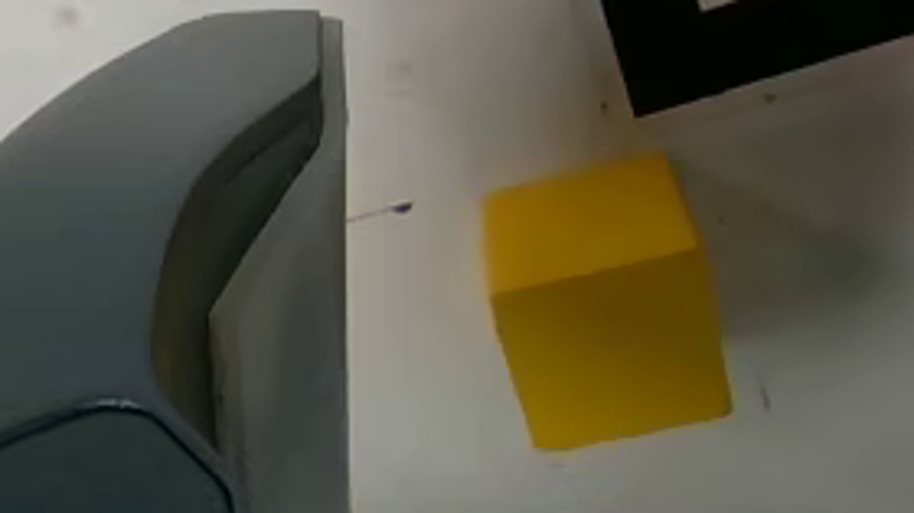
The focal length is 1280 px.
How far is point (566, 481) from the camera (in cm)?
30.7
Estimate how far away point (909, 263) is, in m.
0.27
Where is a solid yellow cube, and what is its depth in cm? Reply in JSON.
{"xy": [602, 276], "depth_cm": 23.6}
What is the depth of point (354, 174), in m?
0.27
